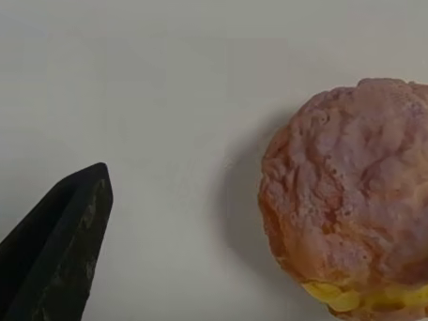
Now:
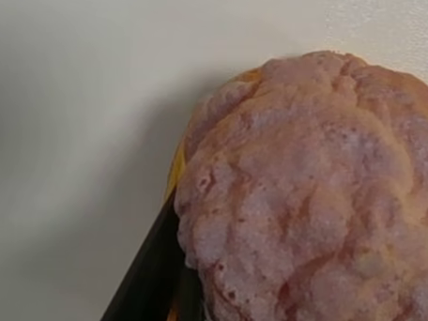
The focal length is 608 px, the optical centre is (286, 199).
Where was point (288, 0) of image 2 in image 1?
[372, 59]
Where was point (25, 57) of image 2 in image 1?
[204, 84]
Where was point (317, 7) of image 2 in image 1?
[390, 64]
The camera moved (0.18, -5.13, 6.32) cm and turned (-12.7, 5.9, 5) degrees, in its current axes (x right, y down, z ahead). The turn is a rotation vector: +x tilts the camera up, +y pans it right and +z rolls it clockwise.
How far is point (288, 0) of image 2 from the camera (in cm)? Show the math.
In image 1: (372, 59)
Lens distortion: small
Without the rotation = (372, 59) rotated by (12.7, -5.9, -5) degrees = (293, -96)
Disparity in y = -96 - 0 = -96 px
Pixels from centre = -96 - 199 = -295 px
Depth = (focal length * move down - pixels from centre * move ahead) / disparity = (608 * (-5.13) - (-295) * 6.32) / (-96) = (-3119.04 - (-1864.4)) / (-96) = -1254.64 / (-96) = 13.1 cm
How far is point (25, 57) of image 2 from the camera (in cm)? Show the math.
In image 1: (204, 84)
Lens distortion: small
Without the rotation = (204, 84) rotated by (12.7, -5.9, -5) degrees = (114, -57)
Disparity in y = -57 - 57 = -114 px
Pixels from centre = -57 - 199 = -256 px
Depth = (focal length * move down - pixels from centre * move ahead) / disparity = (608 * (-5.13) - (-256) * 6.32) / (-114) = (-3119.04 - (-1617.92)) / (-114) = -1501.12 / (-114) = 13.2 cm
